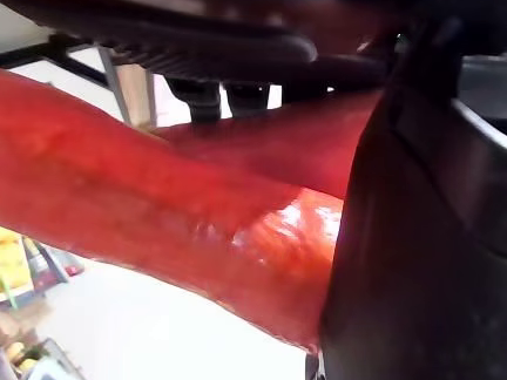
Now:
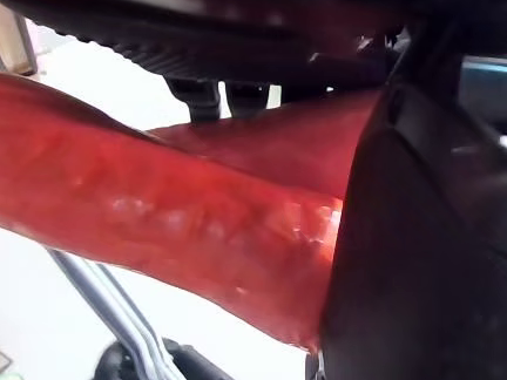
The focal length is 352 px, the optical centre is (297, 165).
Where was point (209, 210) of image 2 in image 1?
moved
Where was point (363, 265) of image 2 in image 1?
on the gripper
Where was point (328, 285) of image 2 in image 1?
on the gripper
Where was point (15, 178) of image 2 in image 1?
moved
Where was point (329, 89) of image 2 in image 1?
on the gripper
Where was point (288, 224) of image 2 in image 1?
moved
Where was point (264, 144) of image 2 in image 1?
moved
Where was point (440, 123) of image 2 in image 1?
on the gripper
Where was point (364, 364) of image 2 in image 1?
on the gripper
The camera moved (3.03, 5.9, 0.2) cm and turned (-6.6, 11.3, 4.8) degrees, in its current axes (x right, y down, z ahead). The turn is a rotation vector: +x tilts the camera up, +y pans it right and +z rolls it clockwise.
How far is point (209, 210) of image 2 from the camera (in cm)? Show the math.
Match in image 1: it moved, so can't triangulate
Estimated depth ≈ 8.7 cm
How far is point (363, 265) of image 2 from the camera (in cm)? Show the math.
Match in image 1: it moves with the camera, so can't triangulate
Estimated depth ≈ 6.7 cm
